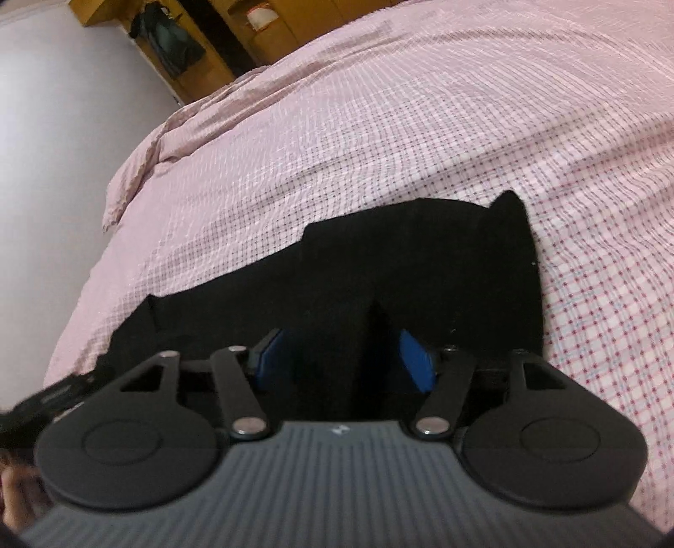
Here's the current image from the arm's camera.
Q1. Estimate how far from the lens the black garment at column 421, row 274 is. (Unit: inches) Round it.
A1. 7 in

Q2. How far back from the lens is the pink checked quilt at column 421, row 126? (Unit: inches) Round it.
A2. 11 in

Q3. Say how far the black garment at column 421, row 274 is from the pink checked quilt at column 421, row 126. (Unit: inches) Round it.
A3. 7 in

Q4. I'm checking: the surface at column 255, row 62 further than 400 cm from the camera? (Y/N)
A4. N

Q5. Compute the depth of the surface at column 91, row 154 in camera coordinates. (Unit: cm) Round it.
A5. 167 cm

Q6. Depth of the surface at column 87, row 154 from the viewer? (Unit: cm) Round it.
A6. 163 cm

